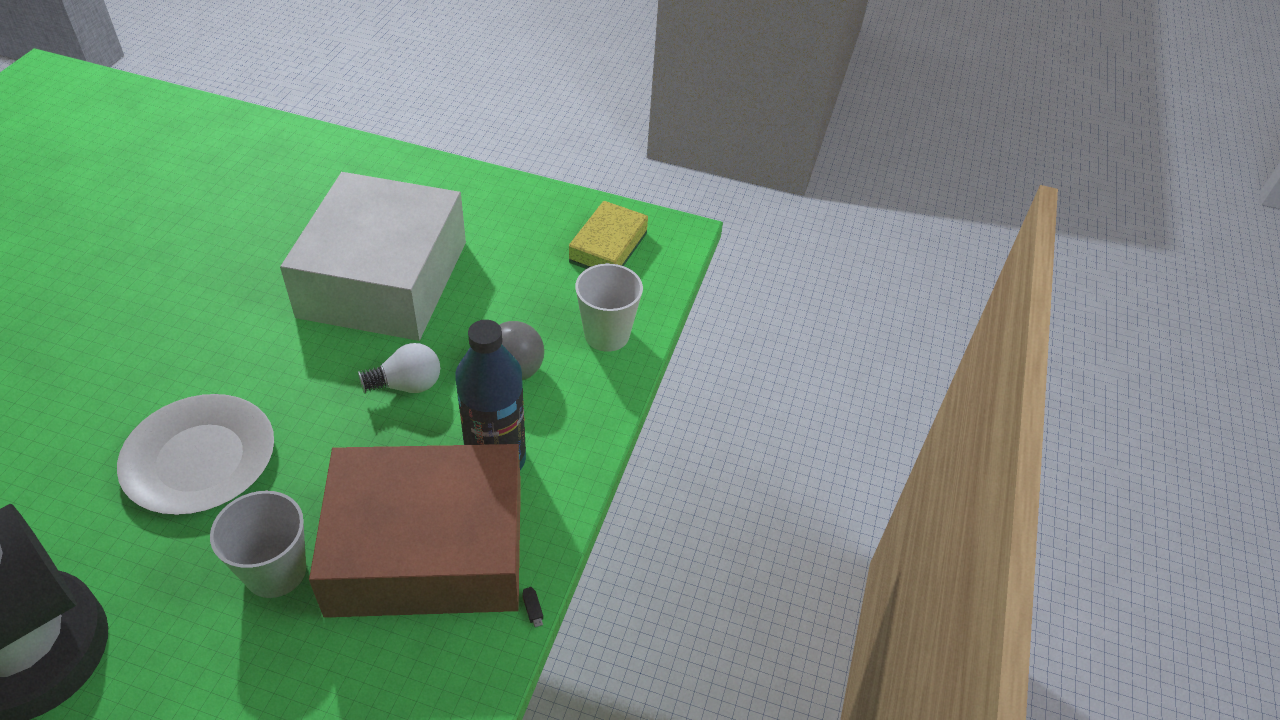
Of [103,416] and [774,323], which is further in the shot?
[774,323]

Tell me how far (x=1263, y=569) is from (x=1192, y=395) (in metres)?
0.412

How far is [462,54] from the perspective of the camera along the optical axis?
9.112 ft

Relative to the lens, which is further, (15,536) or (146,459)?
(146,459)

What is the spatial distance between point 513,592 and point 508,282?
0.438 meters

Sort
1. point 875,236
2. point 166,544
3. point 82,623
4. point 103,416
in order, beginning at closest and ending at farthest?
point 82,623, point 166,544, point 103,416, point 875,236

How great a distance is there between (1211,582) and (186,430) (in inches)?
67.09

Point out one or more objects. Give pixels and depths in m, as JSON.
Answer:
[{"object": "plate", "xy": [195, 454], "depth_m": 1.004}, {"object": "box", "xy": [419, 531], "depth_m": 0.883}]

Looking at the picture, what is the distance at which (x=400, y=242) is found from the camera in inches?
43.92

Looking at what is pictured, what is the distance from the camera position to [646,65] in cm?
279.2

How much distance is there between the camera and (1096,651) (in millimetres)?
1672

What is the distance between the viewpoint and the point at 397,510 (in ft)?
2.941

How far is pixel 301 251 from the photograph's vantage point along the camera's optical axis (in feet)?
3.599

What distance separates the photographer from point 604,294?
1141mm

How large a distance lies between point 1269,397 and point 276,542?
2.026 meters

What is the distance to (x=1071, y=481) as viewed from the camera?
1.906 meters

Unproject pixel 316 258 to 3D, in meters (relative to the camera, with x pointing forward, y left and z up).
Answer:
(1.091, 0.357, 0.112)

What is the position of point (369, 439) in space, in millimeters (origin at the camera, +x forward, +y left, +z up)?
(1033, 283, -83)
